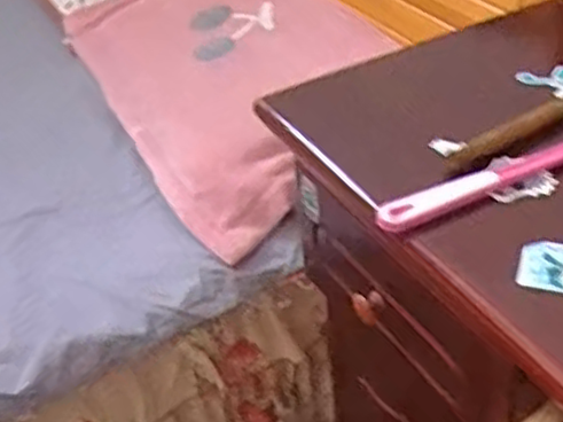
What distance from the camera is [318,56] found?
46.38 inches

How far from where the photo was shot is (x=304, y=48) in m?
1.211

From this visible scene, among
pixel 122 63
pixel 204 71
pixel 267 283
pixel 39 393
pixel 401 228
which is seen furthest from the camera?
pixel 122 63

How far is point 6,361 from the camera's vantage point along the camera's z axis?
92.4 cm

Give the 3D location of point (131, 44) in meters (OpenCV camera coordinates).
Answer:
(-0.279, -0.310, 1.445)

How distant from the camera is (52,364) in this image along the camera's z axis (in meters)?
0.918

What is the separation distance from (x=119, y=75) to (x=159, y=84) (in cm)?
12.0

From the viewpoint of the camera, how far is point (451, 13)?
131.2 cm

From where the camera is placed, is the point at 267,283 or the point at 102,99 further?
the point at 102,99

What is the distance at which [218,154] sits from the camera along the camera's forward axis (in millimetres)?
1099

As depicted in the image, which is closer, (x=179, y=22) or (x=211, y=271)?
(x=211, y=271)

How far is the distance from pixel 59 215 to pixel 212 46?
1.305 ft

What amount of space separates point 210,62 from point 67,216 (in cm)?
35.4

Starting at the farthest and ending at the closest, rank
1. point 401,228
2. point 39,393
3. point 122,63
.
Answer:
point 122,63, point 39,393, point 401,228

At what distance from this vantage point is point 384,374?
1146 millimetres

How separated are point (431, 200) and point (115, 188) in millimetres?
685

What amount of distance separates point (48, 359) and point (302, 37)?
0.638 m

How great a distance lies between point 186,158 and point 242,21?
1.173 ft

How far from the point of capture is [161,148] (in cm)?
117.5

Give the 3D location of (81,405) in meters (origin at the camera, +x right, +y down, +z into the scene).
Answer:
(-0.236, 0.229, 0.943)

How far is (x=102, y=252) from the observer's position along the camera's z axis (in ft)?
3.448

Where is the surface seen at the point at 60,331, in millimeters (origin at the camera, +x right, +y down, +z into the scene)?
(-262, 142, 936)

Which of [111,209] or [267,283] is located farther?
[111,209]
